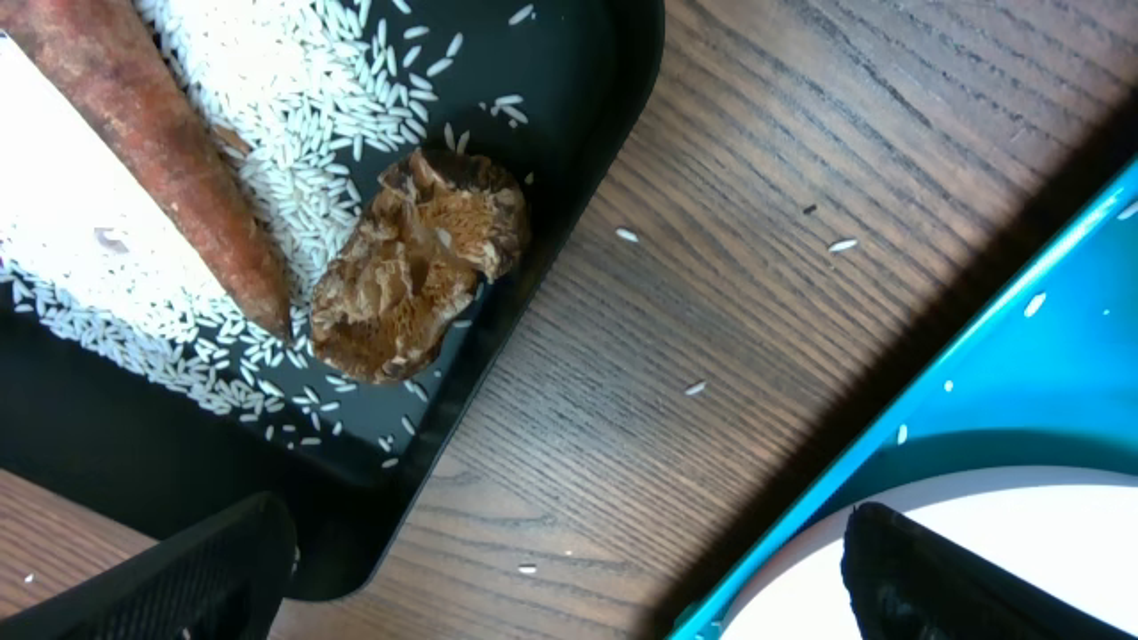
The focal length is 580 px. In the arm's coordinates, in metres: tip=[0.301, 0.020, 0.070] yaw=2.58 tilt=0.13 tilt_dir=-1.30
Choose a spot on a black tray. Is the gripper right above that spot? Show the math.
Black tray: pixel (112, 441)
Spot straight below the gripper: (593, 340)
Offset right in the image ≈ -0.144 m
Offset up in the image ≈ -0.032 m
Image right, in the arm's axes = (cos(yaw), sin(yaw)) = (cos(2.58), sin(2.58)) = (-0.846, 0.533)
Image up, in the arm's axes = (-sin(yaw), cos(yaw)) = (-0.533, -0.846)
Move = offset right · image right + offset up · image up = -0.144 · (-0.846, 0.533) + (-0.032) · (-0.533, -0.846) = (0.139, -0.050) m
Goal = tip + move = (0.301, 0.020) + (0.139, -0.050) = (0.440, -0.030) m
Length of the move = √(0.139² + (-0.050)²) = 0.148 m
Lined up (within 0.02 m)? 0.148 ≥ 0.02, so no
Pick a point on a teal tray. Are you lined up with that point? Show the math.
Teal tray: pixel (1021, 399)
Spot straight below the gripper: (593, 340)
Offset right in the image ≈ 0.117 m
Offset up in the image ≈ -0.010 m
Image right, in the arm's axes = (cos(yaw), sin(yaw)) = (cos(2.58), sin(2.58)) = (-0.846, 0.533)
Image up, in the arm's axes = (-sin(yaw), cos(yaw)) = (-0.533, -0.846)
Move = offset right · image right + offset up · image up = 0.117 · (-0.846, 0.533) + (-0.010) · (-0.533, -0.846) = (-0.094, 0.071) m
Goal = tip + move = (0.301, 0.020) + (-0.094, 0.071) = (0.207, 0.091) m
Length of the move = √((-0.094)² + 0.071²) = 0.118 m
Lined up (within 0.02 m)? 0.118 ≥ 0.02, so no
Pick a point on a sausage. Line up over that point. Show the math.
Sausage: pixel (84, 41)
Spot straight below the gripper: (593, 340)
Offset right in the image ≈ -0.113 m
Offset up in the image ≈ 0.077 m
Image right, in the arm's axes = (cos(yaw), sin(yaw)) = (cos(2.58), sin(2.58)) = (-0.846, 0.533)
Image up, in the arm's axes = (-sin(yaw), cos(yaw)) = (-0.533, -0.846)
Move = offset right · image right + offset up · image up = -0.113 · (-0.846, 0.533) + 0.077 · (-0.533, -0.846) = (0.055, -0.125) m
Goal = tip + move = (0.301, 0.020) + (0.055, -0.125) = (0.356, -0.105) m
Length of the move = √(0.055² + (-0.125)²) = 0.137 m
Already lined up (within 0.02 m)? 0.137 ≥ 0.02, so no
